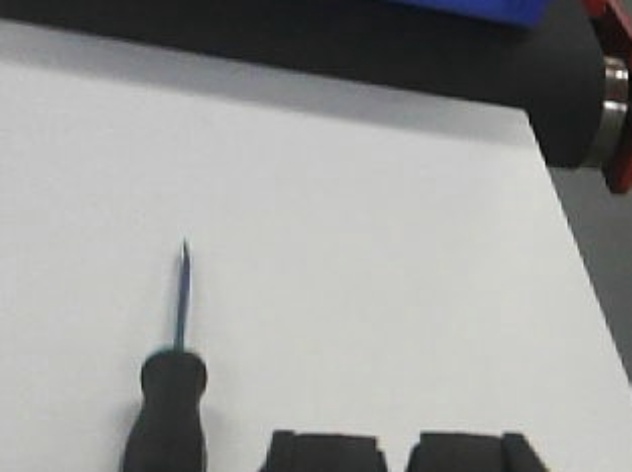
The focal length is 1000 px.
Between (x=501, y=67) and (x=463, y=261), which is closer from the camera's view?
(x=463, y=261)

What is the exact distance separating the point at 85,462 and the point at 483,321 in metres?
0.199

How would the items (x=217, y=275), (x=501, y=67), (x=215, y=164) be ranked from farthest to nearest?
(x=501, y=67), (x=215, y=164), (x=217, y=275)

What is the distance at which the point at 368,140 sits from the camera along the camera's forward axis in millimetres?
622

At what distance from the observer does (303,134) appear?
2.013 ft

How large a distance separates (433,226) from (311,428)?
180mm

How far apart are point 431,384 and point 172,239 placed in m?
0.150

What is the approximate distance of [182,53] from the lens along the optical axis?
26.91 inches

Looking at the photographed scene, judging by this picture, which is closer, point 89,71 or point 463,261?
point 463,261

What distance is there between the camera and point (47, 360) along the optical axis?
0.408 metres

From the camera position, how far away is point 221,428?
1.280 feet

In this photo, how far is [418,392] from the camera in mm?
425

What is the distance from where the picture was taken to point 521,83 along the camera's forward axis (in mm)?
703

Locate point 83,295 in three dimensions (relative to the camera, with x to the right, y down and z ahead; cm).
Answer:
(-10.0, 2.6, 44.7)

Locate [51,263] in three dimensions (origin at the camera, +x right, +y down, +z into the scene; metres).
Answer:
(-0.118, 0.012, 0.464)

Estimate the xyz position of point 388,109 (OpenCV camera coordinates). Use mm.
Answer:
(48, -84, 664)

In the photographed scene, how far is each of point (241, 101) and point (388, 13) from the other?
0.147 meters

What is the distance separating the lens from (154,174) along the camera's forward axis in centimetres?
54.6

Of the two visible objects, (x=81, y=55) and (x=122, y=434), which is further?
(x=81, y=55)

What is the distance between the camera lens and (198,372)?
0.379 m

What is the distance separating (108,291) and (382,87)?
0.306 m

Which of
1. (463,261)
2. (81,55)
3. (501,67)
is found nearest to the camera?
(463,261)

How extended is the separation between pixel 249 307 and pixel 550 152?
34.4 cm
